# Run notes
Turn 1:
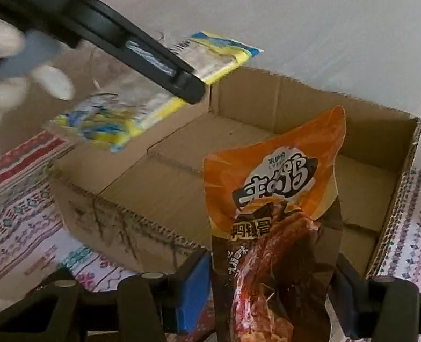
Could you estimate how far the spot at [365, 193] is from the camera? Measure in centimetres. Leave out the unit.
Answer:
37
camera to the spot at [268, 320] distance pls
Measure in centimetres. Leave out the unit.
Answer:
12
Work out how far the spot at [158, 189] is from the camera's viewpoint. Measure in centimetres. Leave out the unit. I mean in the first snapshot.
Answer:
37
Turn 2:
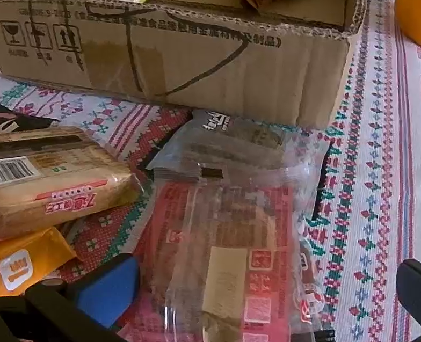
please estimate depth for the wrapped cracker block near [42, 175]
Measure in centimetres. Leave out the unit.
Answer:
16
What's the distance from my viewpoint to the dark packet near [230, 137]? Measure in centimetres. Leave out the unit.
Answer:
21
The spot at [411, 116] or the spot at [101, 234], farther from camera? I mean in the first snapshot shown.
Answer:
spot at [411, 116]
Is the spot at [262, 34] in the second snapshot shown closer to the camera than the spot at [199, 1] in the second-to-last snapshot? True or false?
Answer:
True.
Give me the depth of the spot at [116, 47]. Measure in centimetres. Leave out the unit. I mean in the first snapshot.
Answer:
18
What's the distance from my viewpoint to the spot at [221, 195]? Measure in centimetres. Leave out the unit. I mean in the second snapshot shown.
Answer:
17
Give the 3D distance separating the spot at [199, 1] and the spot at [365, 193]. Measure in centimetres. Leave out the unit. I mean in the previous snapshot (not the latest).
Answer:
30
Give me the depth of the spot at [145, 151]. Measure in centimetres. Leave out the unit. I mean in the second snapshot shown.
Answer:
22
